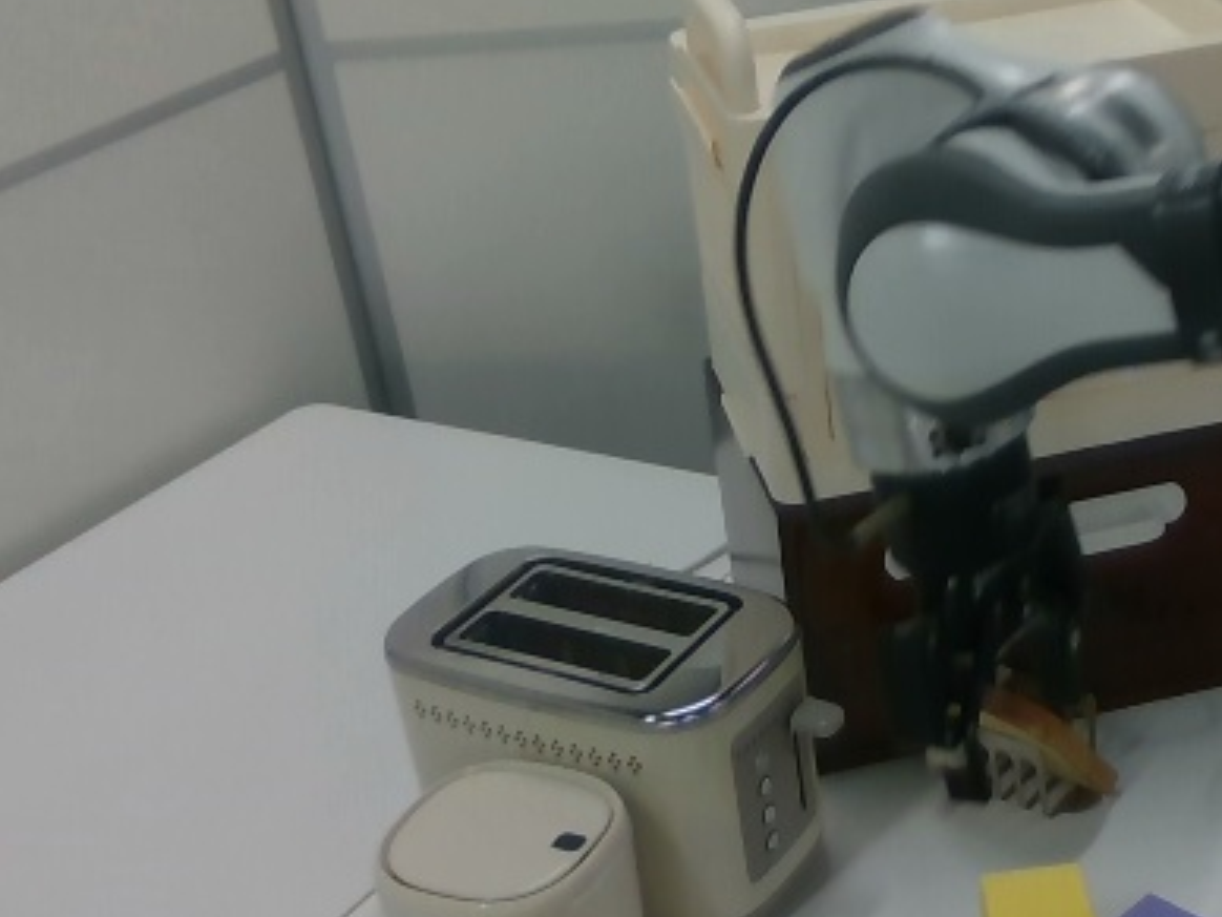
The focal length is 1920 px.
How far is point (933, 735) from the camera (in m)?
0.871
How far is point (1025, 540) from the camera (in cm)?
87.0
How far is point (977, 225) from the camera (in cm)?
67.4
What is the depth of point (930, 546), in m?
0.865
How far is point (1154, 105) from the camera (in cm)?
76.3
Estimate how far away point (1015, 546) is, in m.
0.867
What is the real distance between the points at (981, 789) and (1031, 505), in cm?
13.7
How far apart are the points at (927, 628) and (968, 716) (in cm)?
5.5
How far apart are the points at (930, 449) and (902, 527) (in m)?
0.050
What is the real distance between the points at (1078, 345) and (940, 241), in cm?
6.1
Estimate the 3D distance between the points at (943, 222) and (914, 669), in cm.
24.5
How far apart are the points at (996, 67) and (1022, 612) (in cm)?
26.3
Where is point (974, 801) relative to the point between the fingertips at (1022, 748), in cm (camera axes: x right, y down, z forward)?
-2.6, 2.4, -3.5
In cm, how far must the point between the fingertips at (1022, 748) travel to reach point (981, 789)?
5.1
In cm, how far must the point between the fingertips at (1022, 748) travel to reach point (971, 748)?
5.9
